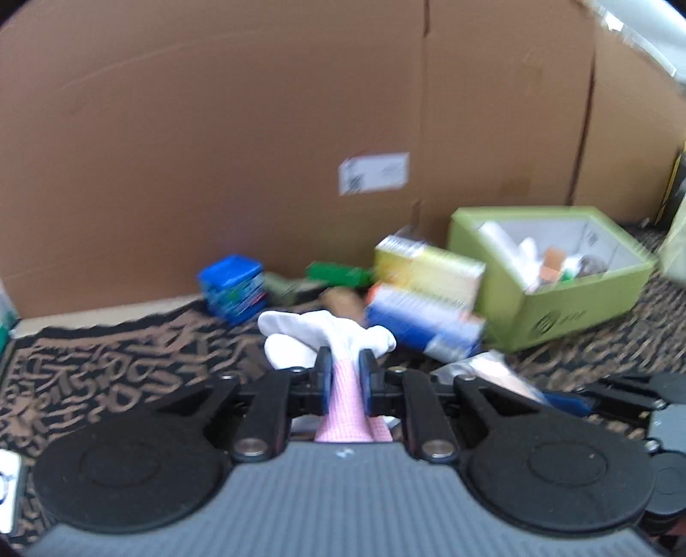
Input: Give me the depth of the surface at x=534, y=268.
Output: Roughly 337 mm from the viewpoint.
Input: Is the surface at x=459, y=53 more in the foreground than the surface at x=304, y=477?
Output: nope
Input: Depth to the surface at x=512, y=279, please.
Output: Roughly 273 mm.
